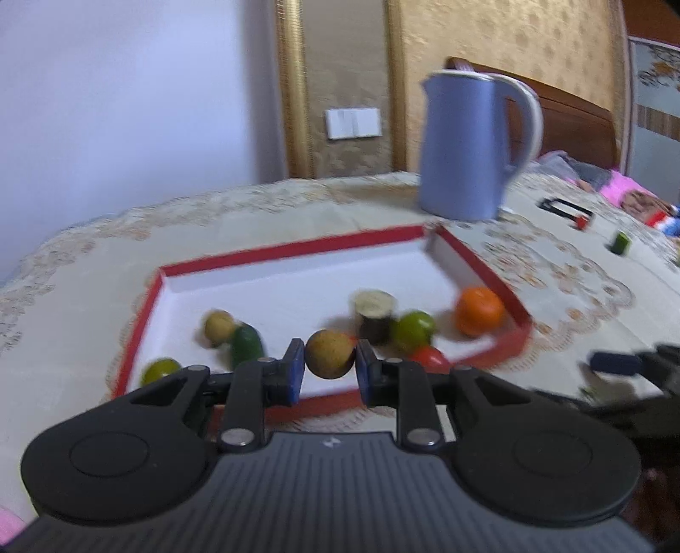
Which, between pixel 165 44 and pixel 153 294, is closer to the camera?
pixel 153 294

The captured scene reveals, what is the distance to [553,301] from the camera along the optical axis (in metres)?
0.271

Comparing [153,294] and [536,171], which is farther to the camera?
[536,171]

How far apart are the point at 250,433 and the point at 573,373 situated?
25.5cm

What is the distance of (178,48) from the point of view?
65.9 cm

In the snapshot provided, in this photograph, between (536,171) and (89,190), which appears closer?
(89,190)

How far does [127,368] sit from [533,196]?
0.711 m

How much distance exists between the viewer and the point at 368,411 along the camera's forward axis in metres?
0.193

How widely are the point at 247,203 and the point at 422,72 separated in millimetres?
810

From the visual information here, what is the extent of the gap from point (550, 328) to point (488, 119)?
304 mm

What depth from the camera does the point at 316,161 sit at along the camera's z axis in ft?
2.926

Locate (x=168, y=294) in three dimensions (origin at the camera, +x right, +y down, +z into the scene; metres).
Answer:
(-0.174, 0.027, 0.307)

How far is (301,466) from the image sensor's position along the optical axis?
5.2 centimetres

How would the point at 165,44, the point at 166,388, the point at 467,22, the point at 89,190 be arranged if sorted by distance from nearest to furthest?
the point at 166,388 → the point at 165,44 → the point at 89,190 → the point at 467,22

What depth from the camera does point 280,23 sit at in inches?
25.55

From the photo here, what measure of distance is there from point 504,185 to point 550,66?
1.432 m

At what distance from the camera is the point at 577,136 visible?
124.1 centimetres

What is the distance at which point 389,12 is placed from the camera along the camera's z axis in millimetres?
730

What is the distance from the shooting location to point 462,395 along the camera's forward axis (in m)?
0.078

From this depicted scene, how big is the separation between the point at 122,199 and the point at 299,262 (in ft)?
2.536

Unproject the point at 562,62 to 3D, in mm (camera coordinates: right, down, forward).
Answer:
(1276, -1139, 1104)

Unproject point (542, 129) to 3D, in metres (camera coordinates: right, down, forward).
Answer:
(0.971, -0.642, 1.114)

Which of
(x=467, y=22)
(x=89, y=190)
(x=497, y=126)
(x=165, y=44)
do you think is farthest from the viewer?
(x=467, y=22)
